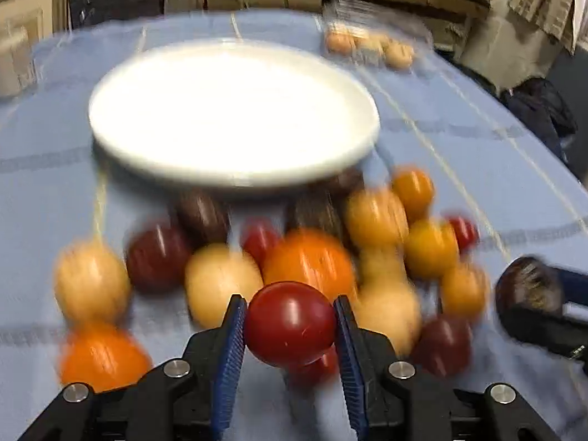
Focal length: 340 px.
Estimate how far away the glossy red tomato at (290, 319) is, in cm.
11.3
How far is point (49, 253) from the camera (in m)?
0.19
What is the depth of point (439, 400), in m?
0.07
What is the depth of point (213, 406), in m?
0.07
